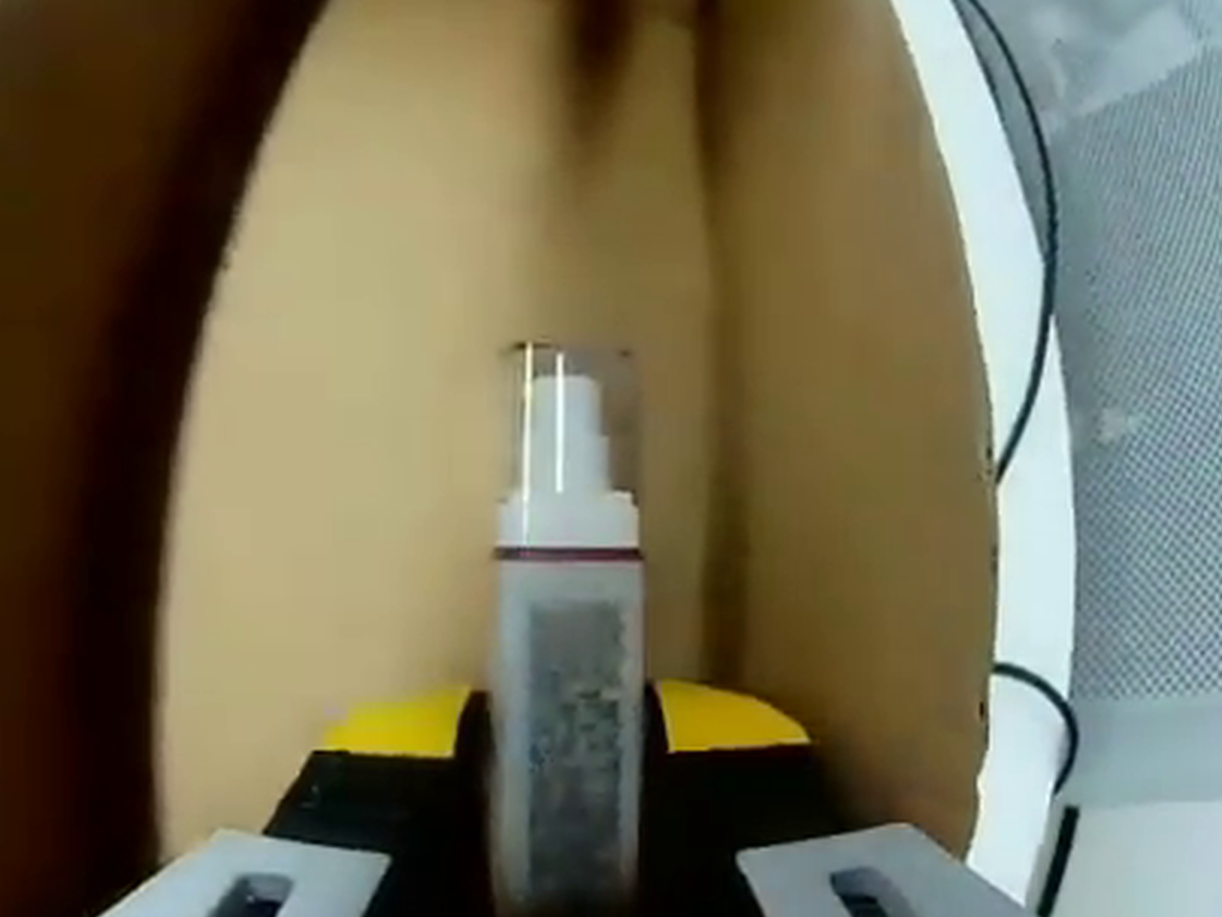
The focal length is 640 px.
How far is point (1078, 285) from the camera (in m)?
0.21
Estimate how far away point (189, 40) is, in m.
0.12
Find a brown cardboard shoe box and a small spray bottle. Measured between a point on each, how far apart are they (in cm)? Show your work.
Brown cardboard shoe box: at (216, 222), depth ~ 13.9 cm
Small spray bottle: at (564, 803), depth ~ 9.2 cm
Offset across the image ~ 14.2 cm
Depth offset = 13.9 - 9.2 = 4.7 cm
Total distance = sqrt(offset across the image**2 + depth offset**2) = sqrt(14.2**2 + 4.7**2) = 15.0 cm
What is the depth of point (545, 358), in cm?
12.3
